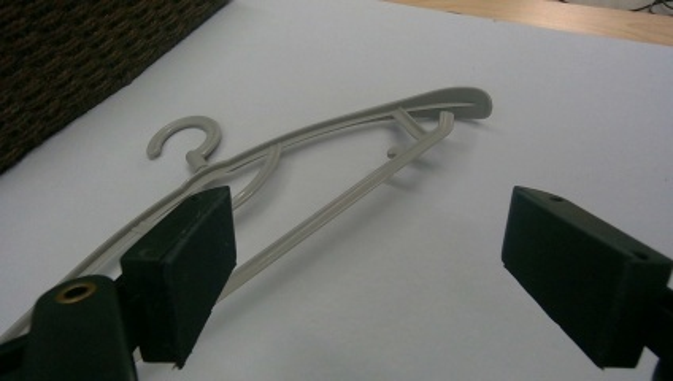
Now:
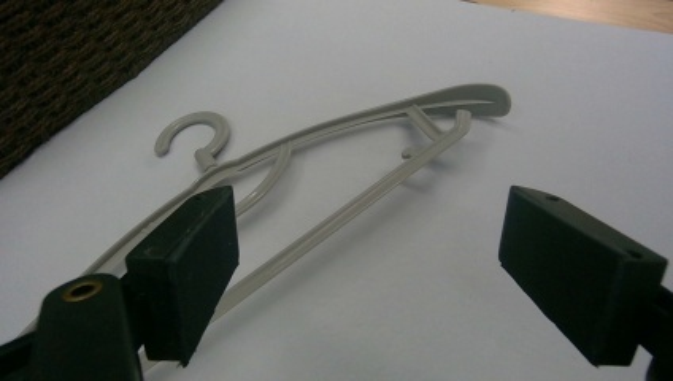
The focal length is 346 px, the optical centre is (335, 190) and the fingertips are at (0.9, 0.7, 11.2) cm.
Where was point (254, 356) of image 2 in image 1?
[243, 352]
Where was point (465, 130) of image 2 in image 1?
[448, 131]
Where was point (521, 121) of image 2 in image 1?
[504, 123]
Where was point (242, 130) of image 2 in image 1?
[232, 133]
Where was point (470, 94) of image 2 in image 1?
[454, 97]
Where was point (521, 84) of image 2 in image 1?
[503, 89]
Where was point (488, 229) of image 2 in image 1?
[474, 227]
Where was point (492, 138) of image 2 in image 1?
[476, 139]
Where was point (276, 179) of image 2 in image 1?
[264, 180]
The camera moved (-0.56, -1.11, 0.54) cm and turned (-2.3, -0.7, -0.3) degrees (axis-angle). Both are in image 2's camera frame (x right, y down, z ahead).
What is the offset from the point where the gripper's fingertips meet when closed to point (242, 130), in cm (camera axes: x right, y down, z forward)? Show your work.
Match in image 1: (232, 133)
Lens distortion: small
With the camera's turn undone = (232, 133) rotated by (2.3, 0.7, 0.3) degrees = (236, 118)
Parallax in y = 118 − 130 = -12 px
Pixels from centre = 118 − 190 = -72 px
Depth = (focal length × move down − pixels from centre × move ahead) / parallax = (346 × (-1.11) − (-72) × 0.54) / (-12) = (-384.06 − (-38.88)) / (-12) = -345.18 / (-12) = 28.8 cm
Right of the camera = (x − centre x) × depth / focal length = (242 − 335) × 28.8 / 346 = -7.7 cm
Down from the camera = (y − centre y) × depth / focal length = (130 − 190) × 28.8 / 346 = -5.0 cm
Offset = (right, down, depth) − fingertips = (-7.7, -5.0, 28.8) − (0.9, 0.7, 11.2) = (-8.6, -5.7, 17.6) cm
Would the fingertips close on that exact spot? no
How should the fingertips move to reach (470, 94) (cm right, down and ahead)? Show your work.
Match in image 1: (454, 97)
Lens distortion: small
With the camera's turn undone = (454, 97) rotated by (2.3, 0.7, 0.3) degrees = (461, 82)
Parallax in y = 82 − 94 = -12 px
Pixels from centre = 82 − 190 = -108 px
Depth = (focal length × move down − pixels from centre × move ahead) / parallax = (346 × (-1.11) − (-108) × 0.54) / (-12) = (-384.06 − (-58.32)) / (-12) = -325.74 / (-12) = 27.1 cm
Right of the camera = (x − centre x) × depth / focal length = (470 − 335) × 27.1 / 346 = 10.6 cm
Down from the camera = (y − centre y) × depth / focal length = (94 − 190) × 27.1 / 346 = -7.5 cm
Offset = (right, down, depth) − fingertips = (10.6, -7.5, 27.1) − (0.9, 0.7, 11.2) = (9.7, -8.2, 15.9) cm
Would the fingertips close on that exact spot? no
